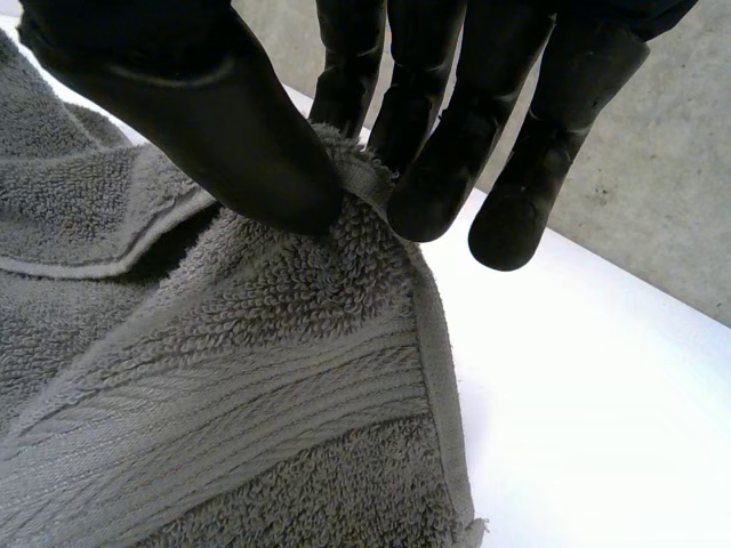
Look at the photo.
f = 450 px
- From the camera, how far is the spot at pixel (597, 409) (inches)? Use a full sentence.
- The spot at pixel (597, 409) has a depth from the camera of 13.6 in.
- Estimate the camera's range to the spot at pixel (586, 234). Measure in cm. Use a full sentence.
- The distance from the camera to the spot at pixel (586, 234) is 61.4 cm.
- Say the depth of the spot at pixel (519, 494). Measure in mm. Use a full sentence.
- The spot at pixel (519, 494) has a depth from the camera of 270 mm.
